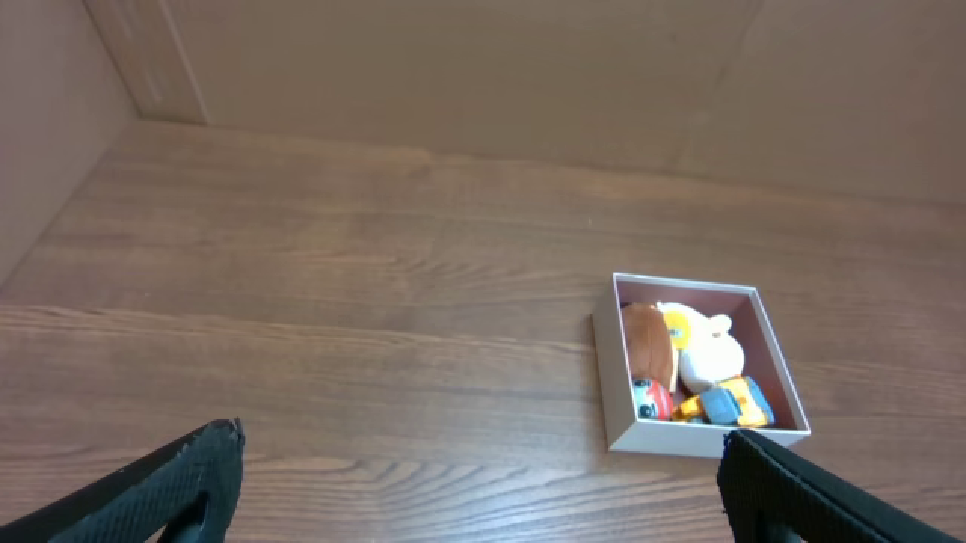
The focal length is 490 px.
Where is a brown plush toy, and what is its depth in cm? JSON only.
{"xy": [652, 359], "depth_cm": 56.1}
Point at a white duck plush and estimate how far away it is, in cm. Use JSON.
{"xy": [713, 355], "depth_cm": 58.4}
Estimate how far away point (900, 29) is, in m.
0.684
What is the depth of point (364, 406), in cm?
56.0
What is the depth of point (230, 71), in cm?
73.8
